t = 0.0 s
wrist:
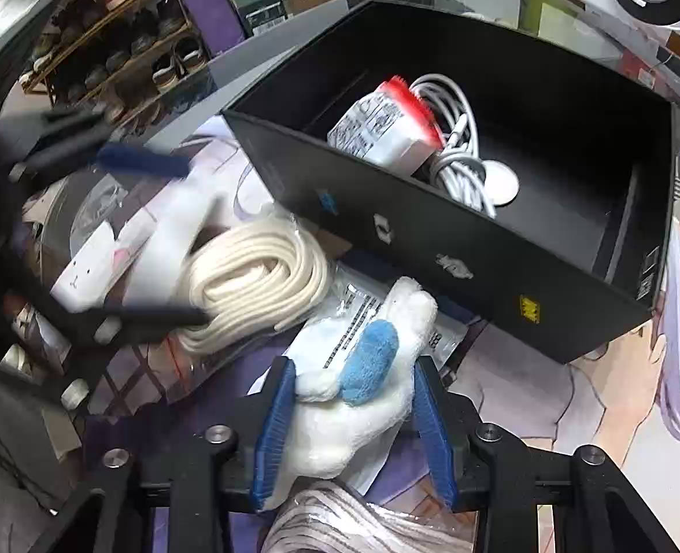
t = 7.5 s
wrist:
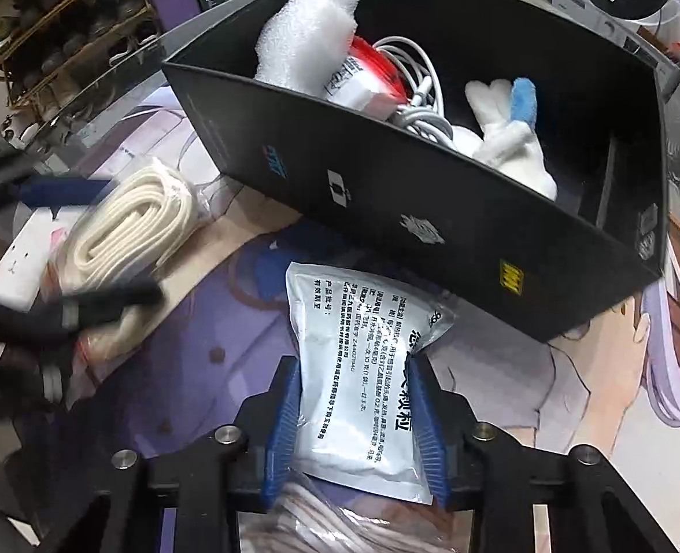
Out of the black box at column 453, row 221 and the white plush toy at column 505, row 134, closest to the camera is the black box.
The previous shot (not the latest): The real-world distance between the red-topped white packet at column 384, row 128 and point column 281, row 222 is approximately 6.5 centimetres.
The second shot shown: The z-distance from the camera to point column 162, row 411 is 12.7 centimetres.
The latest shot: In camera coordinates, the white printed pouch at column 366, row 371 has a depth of 11.6 centimetres.
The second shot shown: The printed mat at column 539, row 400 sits 11.5 centimetres from the camera.
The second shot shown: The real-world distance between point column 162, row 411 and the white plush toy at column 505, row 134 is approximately 18.1 centimetres.
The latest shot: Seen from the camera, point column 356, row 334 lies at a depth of 12.0 centimetres.
